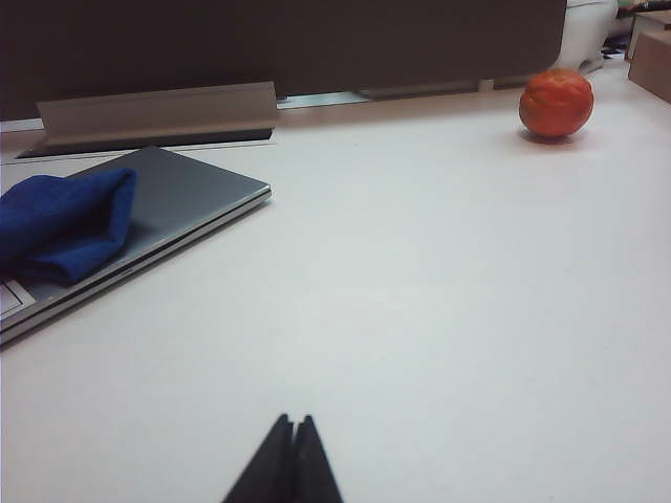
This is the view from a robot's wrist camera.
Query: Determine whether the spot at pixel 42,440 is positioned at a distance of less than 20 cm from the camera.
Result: nope
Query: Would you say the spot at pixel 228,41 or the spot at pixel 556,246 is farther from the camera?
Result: spot at pixel 228,41
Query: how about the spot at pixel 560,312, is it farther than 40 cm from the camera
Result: nope
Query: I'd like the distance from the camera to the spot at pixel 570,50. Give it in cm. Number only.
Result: 72.3
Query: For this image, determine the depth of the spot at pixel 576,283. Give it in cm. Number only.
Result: 33.5
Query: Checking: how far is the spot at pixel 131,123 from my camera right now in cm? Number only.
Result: 73.6
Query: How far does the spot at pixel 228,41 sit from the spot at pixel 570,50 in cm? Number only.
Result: 51.1
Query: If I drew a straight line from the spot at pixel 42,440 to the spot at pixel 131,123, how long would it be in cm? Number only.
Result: 58.2
